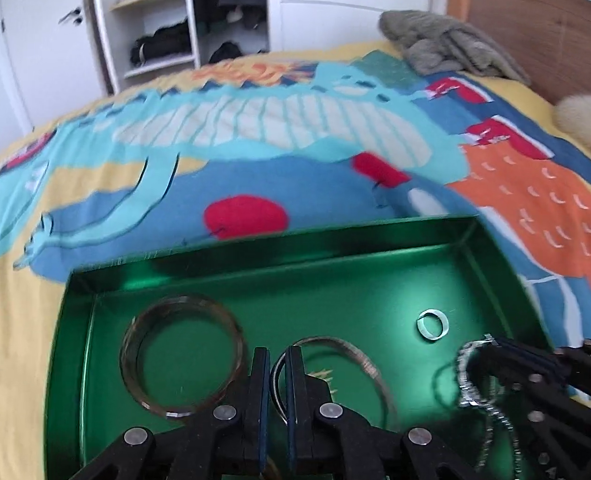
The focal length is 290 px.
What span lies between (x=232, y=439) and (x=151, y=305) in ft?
0.395

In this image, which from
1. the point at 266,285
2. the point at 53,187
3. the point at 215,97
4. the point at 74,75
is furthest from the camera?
the point at 74,75

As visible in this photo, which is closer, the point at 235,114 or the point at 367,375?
the point at 367,375

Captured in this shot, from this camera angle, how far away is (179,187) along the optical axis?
25.3 centimetres

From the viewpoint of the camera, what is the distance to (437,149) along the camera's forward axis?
0.320 metres

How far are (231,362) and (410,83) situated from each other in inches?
23.27

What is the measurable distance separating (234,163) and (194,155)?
5.6 centimetres

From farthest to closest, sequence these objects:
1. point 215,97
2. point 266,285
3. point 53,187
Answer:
point 215,97 > point 53,187 > point 266,285

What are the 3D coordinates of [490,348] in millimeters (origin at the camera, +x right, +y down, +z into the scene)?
(115, 57, 129)

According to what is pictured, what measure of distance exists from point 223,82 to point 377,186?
1.501 ft

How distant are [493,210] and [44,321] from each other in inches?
16.14

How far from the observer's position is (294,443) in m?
0.060

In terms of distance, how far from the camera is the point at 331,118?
1.175 feet

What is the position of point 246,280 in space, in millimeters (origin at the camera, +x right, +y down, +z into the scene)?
(-32, 26, 181)

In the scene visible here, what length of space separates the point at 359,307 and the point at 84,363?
7.12 inches

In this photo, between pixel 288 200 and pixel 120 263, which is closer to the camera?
pixel 120 263

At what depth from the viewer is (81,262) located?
0.630 feet

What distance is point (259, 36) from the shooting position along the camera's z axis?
120.5cm

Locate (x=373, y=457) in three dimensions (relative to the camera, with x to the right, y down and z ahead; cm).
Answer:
(1.9, 4.9, 5.0)

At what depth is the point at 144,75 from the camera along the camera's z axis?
110.7 cm

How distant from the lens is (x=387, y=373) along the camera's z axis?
0.144 meters

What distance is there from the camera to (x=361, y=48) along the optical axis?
74.4 centimetres

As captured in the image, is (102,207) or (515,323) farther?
(102,207)
